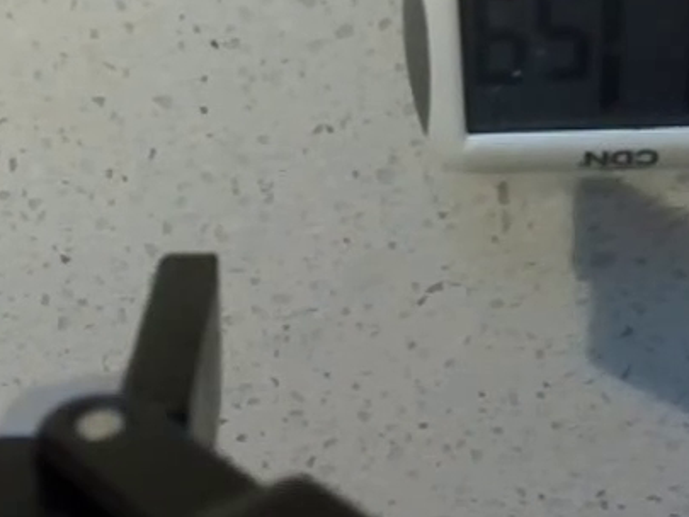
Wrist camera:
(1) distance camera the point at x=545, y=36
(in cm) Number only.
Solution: 25.2
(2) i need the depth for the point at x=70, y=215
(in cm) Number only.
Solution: 30.8
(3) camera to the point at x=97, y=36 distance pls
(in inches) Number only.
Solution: 11.1
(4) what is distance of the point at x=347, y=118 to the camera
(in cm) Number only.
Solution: 28.5
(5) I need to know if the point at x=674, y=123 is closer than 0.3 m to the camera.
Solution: Yes
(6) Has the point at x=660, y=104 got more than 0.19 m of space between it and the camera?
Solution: Yes
